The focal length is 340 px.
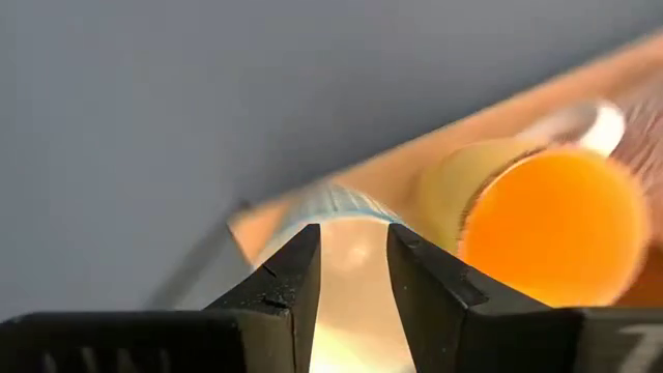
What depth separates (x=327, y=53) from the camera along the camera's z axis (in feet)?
0.874

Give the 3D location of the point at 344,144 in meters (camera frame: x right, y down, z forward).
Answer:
(0.011, -0.035, 0.281)

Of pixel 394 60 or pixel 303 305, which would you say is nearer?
pixel 303 305

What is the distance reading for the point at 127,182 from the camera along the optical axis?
0.906 feet

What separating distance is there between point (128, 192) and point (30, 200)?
0.262ft

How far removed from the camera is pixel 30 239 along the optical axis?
0.280 meters

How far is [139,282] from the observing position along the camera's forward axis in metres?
0.293

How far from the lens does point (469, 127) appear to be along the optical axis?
0.243 metres

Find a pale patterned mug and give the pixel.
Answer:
(347, 244)

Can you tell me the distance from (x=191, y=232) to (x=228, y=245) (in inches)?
1.31

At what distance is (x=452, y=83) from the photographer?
10.88 inches

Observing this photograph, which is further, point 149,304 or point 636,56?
point 149,304

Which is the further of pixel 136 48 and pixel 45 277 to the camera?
pixel 45 277

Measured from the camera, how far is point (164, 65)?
261 millimetres

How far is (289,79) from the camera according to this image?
26.9 cm

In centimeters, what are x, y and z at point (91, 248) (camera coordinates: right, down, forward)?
(-20.5, 5.3, 28.5)

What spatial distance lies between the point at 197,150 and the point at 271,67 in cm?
9.1

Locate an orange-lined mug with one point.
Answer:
(553, 224)

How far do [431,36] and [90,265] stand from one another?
345 mm
